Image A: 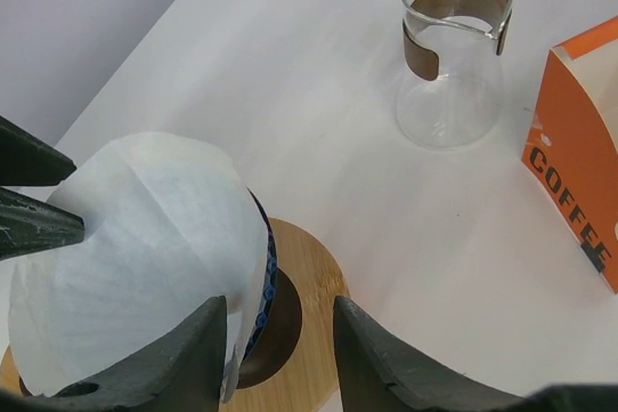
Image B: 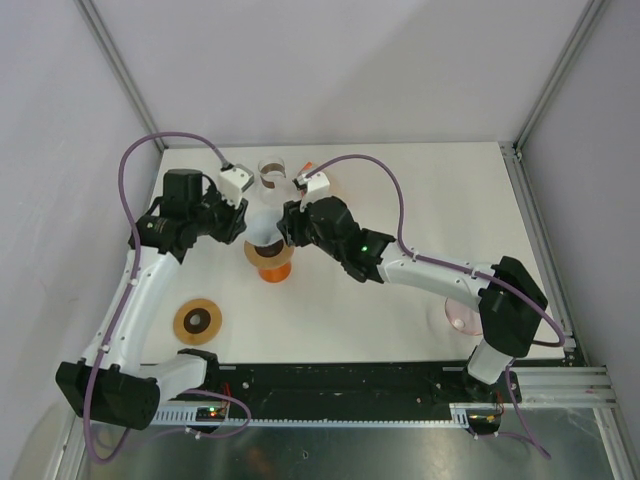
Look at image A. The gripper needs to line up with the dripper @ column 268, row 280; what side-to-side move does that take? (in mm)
3 millimetres left

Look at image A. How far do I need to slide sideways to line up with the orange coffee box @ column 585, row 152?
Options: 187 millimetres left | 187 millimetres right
187 millimetres right

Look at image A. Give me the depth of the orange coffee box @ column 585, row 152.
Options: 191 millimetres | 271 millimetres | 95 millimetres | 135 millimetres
271 millimetres

